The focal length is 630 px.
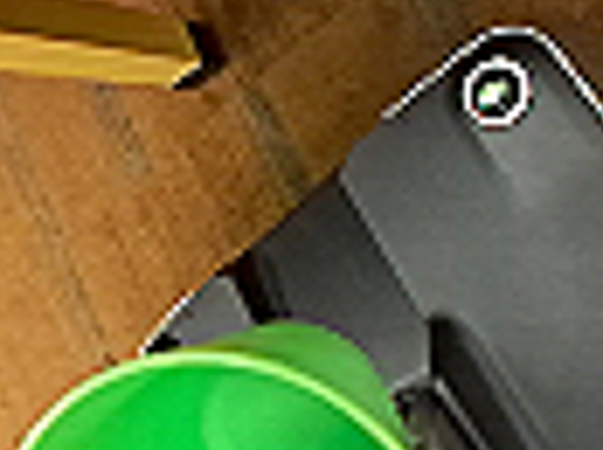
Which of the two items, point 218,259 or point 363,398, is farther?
point 218,259

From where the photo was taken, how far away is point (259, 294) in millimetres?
736

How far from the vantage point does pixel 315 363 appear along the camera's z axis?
151 millimetres

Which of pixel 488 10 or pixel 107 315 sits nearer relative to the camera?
pixel 488 10

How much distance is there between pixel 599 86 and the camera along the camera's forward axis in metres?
0.553

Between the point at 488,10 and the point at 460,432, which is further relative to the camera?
the point at 488,10

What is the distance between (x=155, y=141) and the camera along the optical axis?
1.135m

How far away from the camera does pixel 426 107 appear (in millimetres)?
566

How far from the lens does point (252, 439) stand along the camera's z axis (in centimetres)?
18.4

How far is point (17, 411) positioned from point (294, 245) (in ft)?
3.744

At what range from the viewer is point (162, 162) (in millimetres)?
1133

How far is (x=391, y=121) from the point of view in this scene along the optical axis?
0.590m

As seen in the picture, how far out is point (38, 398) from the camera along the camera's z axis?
1.467 metres

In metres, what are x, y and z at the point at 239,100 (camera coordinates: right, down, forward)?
(-0.099, -0.199, 1.018)

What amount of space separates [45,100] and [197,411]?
125.6cm

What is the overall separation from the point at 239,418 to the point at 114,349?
1.177 metres

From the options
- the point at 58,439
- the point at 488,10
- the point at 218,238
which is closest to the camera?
the point at 58,439

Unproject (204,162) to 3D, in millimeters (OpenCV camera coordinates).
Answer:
(-164, -105, 1078)

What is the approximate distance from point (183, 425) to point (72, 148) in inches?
46.76

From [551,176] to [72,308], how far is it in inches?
43.66

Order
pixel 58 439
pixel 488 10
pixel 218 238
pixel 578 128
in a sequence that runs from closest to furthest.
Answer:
pixel 58 439, pixel 578 128, pixel 488 10, pixel 218 238

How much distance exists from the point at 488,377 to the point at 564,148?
0.204 metres

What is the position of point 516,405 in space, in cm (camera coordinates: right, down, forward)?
(18.5, 15.6, 52.7)
